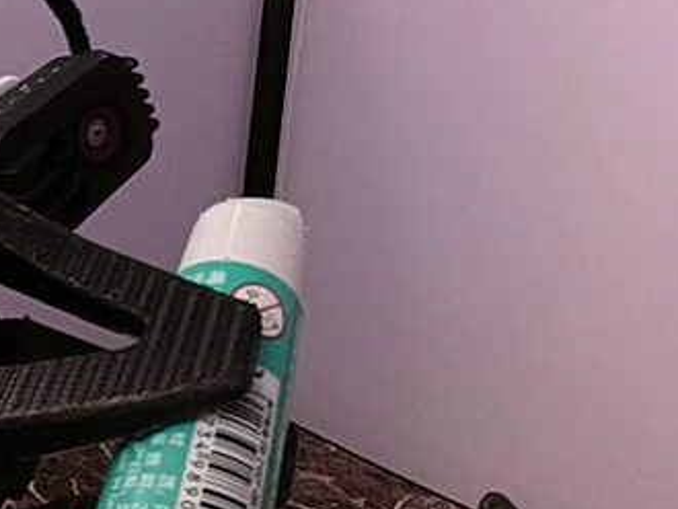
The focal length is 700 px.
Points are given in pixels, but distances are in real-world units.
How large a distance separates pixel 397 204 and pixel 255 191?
0.209 meters

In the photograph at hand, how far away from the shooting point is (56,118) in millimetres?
162

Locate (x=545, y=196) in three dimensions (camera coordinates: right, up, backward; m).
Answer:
(0.206, 0.055, -0.681)

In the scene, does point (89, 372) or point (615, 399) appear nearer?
point (89, 372)

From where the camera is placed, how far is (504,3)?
685mm

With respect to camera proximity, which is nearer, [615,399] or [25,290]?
[25,290]

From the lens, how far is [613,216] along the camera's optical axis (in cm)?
63.9

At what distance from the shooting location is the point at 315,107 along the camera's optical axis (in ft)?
2.831

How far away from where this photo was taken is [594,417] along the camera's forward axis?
2.171 ft

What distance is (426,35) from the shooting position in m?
0.750

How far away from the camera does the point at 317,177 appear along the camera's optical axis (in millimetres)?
868

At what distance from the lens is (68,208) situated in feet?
0.570

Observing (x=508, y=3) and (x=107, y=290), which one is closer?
(x=107, y=290)

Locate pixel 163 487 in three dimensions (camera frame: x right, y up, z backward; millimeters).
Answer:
(-20, -28, -80)

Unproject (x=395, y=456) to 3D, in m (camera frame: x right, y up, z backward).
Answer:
(0.069, -0.241, -0.818)

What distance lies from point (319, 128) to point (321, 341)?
266mm

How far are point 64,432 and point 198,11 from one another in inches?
30.59

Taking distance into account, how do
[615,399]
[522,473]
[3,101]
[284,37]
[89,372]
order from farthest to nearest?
[284,37] → [522,473] → [615,399] → [3,101] → [89,372]

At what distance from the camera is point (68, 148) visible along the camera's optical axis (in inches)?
6.61

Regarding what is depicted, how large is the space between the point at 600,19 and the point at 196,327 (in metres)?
0.641

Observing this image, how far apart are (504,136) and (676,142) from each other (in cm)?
18.2

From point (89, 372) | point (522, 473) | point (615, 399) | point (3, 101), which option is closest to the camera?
point (89, 372)

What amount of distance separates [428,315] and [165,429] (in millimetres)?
706
